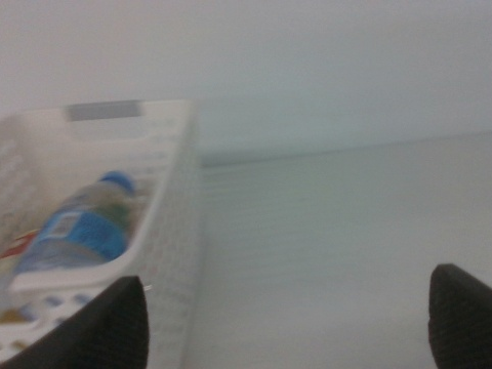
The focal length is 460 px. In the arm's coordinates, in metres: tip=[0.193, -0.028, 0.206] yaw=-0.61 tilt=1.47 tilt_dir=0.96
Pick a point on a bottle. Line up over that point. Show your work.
Bottle: at (80, 230)
Spot straight below the gripper: below the image
Gap right in the image ≈ -0.152 m
Gap up in the image ≈ 0.196 m
Image right, in the arm's axes = (cos(yaw), sin(yaw)) = (cos(-0.61), sin(-0.61)) = (0.820, -0.573)
Image up, in the arm's axes = (-sin(yaw), cos(yaw)) = (0.573, 0.820)
Move = gap right · image right + gap up · image up = -0.152 · (0.820, -0.573) + 0.196 · (0.573, 0.820) = (-0.012, 0.248) m
New position = tip + move = (0.193, -0.028) + (-0.012, 0.248) = (0.181, 0.220) m
Length of the move = √((-0.012)² + 0.248²) = 0.248 m
Lined up already (within 0.02 m)? 0.248 ≥ 0.02, so no
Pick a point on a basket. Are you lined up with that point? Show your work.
Basket: at (177, 205)
Spot straight below the gripper: below the image
Gap right in the image ≈ -0.082 m
Gap up in the image ≈ 0.208 m
Image right, in the arm's axes = (cos(yaw), sin(yaw)) = (cos(-0.61), sin(-0.61)) = (0.820, -0.573)
Image up, in the arm's axes = (-sin(yaw), cos(yaw)) = (0.573, 0.820)
Move = gap right · image right + gap up · image up = -0.082 · (0.820, -0.573) + 0.208 · (0.573, 0.820) = (0.052, 0.218) m
New position = tip + move = (0.193, -0.028) + (0.052, 0.218) = (0.245, 0.190) m
Length of the move = √(0.052² + 0.218²) = 0.224 m
Lined up (within 0.02 m)? 0.224 ≥ 0.02, so no
